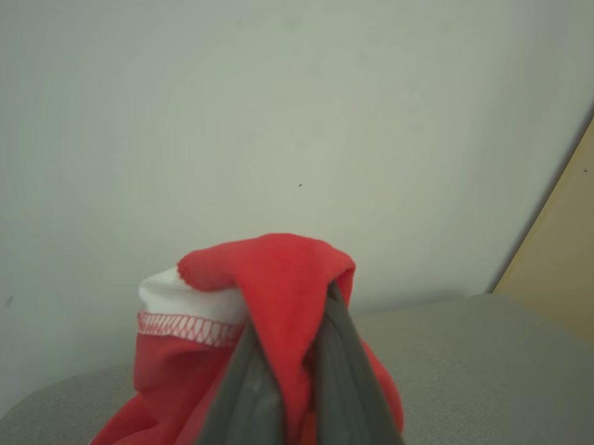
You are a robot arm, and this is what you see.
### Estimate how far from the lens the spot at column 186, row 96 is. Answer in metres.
0.351 metres

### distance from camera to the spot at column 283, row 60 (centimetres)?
36.9 centimetres

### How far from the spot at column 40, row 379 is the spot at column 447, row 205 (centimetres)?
75.1 centimetres

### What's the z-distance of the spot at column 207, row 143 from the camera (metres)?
0.381 metres

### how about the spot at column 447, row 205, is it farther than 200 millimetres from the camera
Yes

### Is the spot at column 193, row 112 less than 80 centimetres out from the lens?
Yes

